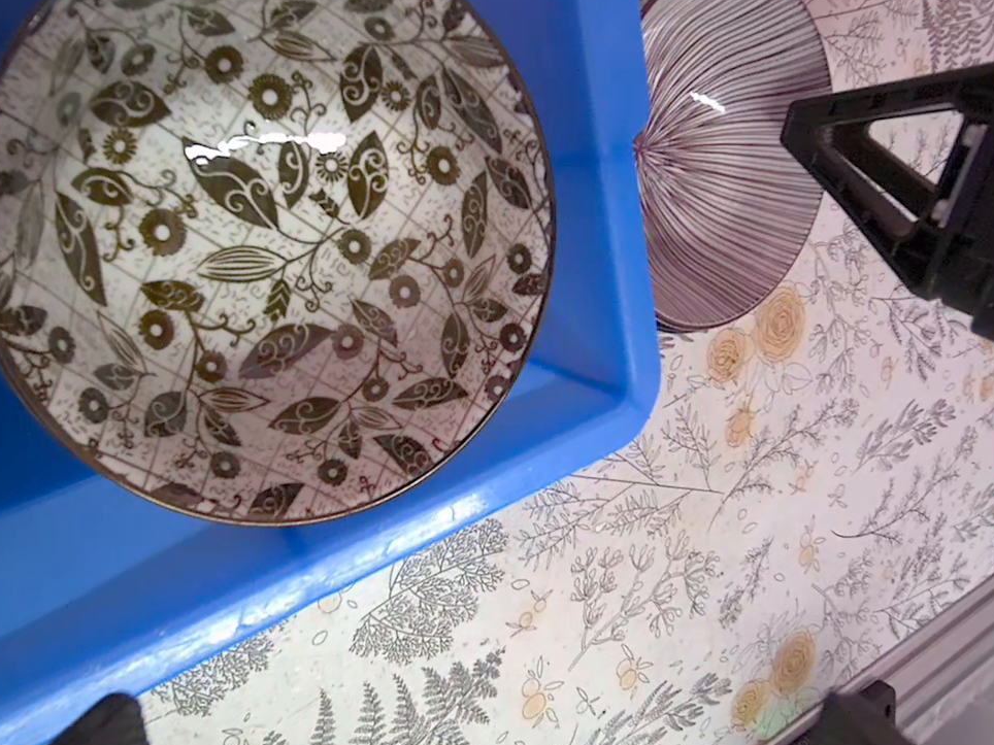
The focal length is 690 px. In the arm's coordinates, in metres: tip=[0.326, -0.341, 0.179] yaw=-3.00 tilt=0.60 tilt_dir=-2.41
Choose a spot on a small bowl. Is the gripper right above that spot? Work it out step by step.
Small bowl: pixel (262, 218)
Going straight down, the gripper lands at: (317, 535)
Gap right in the picture ≈ 0.001 m
Gap up in the picture ≈ 0.066 m
Picture right, in the arm's axes = (cos(yaw), sin(yaw)) = (cos(-3.00), sin(-3.00)) = (-0.990, -0.141)
Picture up, in the arm's axes = (-sin(yaw), cos(yaw)) = (0.141, -0.990)
Move = gap right × picture right + gap up × picture up = 0.001 × (-0.990, -0.141) + 0.066 × (0.141, -0.990) = (0.008, -0.065) m
Target = tip + move = (0.326, -0.341) + (0.008, -0.065) = (0.334, -0.406) m
Length of the move = √(0.008² + (-0.065)²) = 0.065 m
Lined up (within 0.02 m)? 0.065 ≥ 0.02, so no
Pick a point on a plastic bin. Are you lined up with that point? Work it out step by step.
Plastic bin: pixel (22, 593)
Going straight down, the gripper lands at: (317, 535)
Gap right in the picture ≈ -0.060 m
Gap up in the picture ≈ -0.015 m
Picture right, in the arm's axes = (cos(yaw), sin(yaw)) = (cos(-3.00), sin(-3.00)) = (-0.990, -0.141)
Picture up, in the arm's axes = (-sin(yaw), cos(yaw)) = (0.141, -0.990)
Move = gap right × picture right + gap up × picture up = -0.060 × (-0.990, -0.141) + (-0.015) × (0.141, -0.990) = (0.057, 0.023) m
Target = tip + move = (0.326, -0.341) + (0.057, 0.023) = (0.383, -0.318) m
Length of the move = √(0.057² + 0.023²) = 0.061 m
Lined up (within 0.02 m)? 0.061 ≥ 0.02, so no
